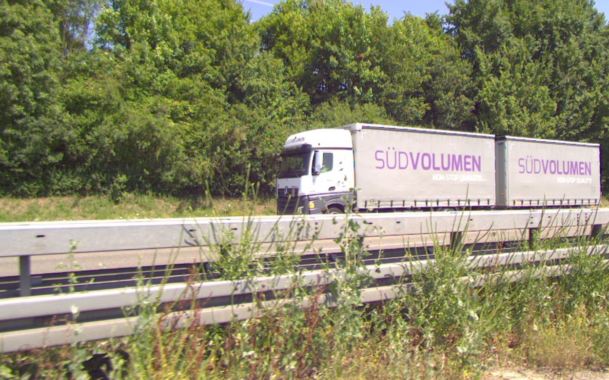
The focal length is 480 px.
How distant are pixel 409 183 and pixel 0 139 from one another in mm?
18081

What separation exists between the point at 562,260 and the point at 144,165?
23425 mm

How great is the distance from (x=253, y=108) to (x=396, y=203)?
12.2 metres

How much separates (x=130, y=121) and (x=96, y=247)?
73.1 feet

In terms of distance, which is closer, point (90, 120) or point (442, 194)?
point (442, 194)

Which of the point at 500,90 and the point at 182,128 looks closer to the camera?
the point at 182,128

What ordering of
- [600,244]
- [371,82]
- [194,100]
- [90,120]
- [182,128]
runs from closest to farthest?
[600,244] → [90,120] → [182,128] → [194,100] → [371,82]

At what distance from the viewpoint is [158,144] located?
25.5 m

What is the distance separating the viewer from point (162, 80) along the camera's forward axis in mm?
28860

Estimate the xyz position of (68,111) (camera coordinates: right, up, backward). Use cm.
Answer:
(-1136, 365, -2358)

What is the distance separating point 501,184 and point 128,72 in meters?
22.2

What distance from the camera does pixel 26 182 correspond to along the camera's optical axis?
22881 millimetres

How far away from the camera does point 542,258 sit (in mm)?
4532

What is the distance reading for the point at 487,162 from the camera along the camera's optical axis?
71.9 ft

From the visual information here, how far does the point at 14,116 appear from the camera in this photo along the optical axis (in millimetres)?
21778

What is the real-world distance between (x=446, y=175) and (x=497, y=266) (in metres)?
16.4

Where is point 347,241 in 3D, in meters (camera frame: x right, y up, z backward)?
(0.35, -0.40, -3.88)

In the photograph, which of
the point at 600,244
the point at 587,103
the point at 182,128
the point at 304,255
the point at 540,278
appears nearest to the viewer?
the point at 540,278

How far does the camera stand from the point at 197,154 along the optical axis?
82.0 feet

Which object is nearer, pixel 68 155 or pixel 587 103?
pixel 68 155

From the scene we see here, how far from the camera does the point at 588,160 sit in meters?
25.8

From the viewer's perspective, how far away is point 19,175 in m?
23.4

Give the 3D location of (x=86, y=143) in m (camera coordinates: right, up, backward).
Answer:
(-10.80, 2.20, -24.25)
